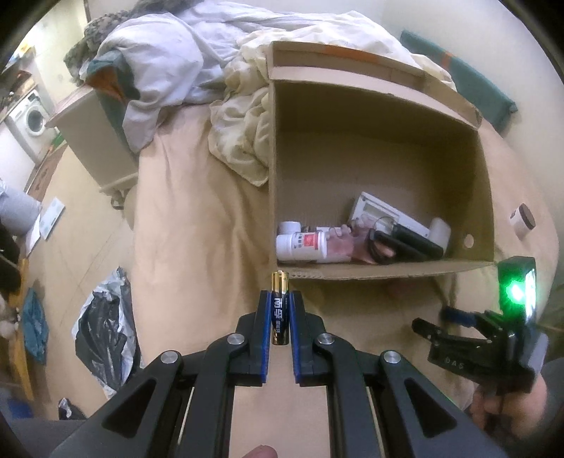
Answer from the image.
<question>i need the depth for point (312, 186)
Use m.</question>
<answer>approximately 0.266 meters</answer>
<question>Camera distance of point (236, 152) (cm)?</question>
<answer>approximately 29.3 centimeters</answer>
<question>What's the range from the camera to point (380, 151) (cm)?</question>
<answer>approximately 26.9 centimeters</answer>
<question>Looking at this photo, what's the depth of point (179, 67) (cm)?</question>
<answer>approximately 28.5 centimeters</answer>
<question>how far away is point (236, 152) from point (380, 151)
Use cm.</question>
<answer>approximately 20.9 centimeters</answer>
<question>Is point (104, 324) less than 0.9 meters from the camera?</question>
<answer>yep</answer>
